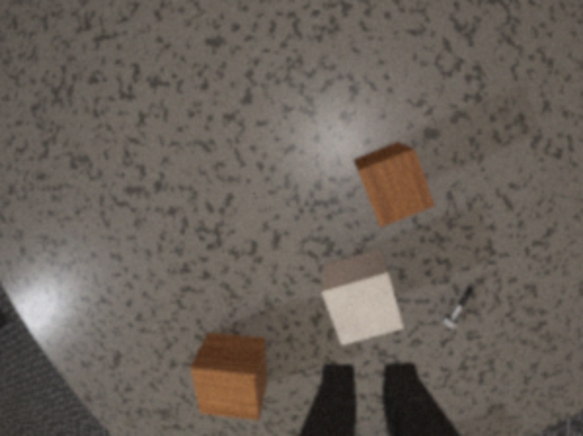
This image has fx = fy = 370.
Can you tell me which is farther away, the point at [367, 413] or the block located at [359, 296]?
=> point at [367, 413]
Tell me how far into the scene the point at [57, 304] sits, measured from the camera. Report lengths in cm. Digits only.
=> 20.9
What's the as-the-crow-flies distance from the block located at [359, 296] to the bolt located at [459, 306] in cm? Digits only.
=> 6.1
